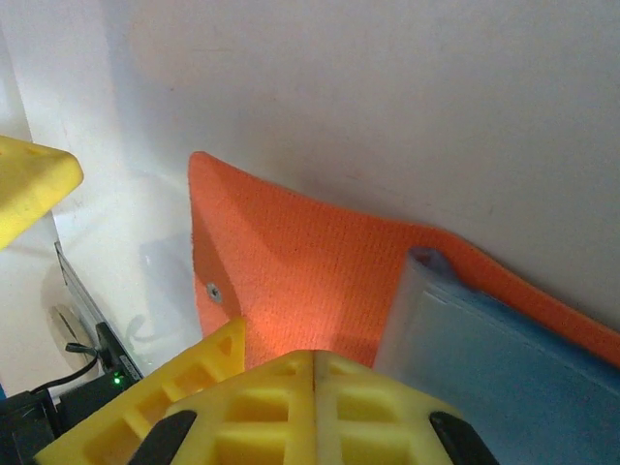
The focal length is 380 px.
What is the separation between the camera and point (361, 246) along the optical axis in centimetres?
9.1

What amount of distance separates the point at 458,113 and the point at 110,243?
32.0 centimetres

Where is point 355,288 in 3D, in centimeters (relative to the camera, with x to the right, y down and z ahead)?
(1.2, 1.4, 9.4)

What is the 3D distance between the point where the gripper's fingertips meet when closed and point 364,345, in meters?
0.014

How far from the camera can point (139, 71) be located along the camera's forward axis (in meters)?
0.184

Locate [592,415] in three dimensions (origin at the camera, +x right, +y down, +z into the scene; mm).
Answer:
(45, 29, 60)

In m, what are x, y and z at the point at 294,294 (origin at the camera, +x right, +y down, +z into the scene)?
(-0.004, 0.017, 0.107)

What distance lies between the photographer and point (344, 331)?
0.100 m

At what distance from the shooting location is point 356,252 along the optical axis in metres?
0.092

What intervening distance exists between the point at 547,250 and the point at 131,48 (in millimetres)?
197

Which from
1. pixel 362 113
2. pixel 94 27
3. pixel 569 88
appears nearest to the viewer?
pixel 569 88

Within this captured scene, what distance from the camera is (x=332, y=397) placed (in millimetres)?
69

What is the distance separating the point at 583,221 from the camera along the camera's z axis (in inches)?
2.55

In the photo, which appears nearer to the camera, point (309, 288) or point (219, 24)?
point (309, 288)

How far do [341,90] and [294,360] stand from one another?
0.217 ft

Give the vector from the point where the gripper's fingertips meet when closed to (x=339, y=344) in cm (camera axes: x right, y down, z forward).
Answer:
(0.7, -0.4, 0.8)

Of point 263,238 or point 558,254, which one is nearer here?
point 558,254

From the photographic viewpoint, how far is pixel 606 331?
0.065 metres

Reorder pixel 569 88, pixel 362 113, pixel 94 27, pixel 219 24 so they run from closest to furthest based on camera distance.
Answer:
pixel 569 88 → pixel 362 113 → pixel 219 24 → pixel 94 27

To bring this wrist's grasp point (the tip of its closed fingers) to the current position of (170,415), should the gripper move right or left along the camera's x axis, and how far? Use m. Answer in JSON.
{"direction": "left", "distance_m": 0.024}

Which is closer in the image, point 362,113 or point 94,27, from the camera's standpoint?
point 362,113

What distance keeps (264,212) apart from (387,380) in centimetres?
5.5

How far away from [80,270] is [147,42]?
0.411 m

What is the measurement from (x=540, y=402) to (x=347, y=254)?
48 millimetres

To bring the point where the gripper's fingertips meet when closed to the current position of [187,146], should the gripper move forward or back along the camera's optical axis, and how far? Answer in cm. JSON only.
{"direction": "forward", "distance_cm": 7.3}

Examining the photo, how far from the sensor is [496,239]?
0.252ft

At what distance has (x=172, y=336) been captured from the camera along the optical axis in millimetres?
262
